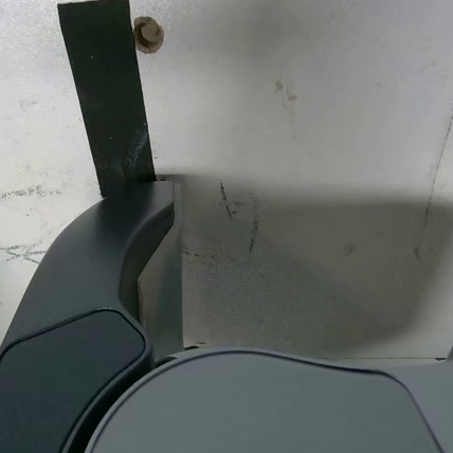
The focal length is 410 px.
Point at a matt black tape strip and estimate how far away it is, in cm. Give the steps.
Pixel: (109, 95)
Edge pixels: (79, 101), (142, 91)
Apparent size = √((142 - 79)² + (101 - 91)²) = 64 px
Physical size ≈ 1.9 cm
Distance from the camera = focal length × physical size / apparent size = 410 × 1.9 / 64 = 12.2 cm
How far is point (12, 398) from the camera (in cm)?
6.3
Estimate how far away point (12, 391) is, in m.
0.06
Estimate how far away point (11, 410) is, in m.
0.06
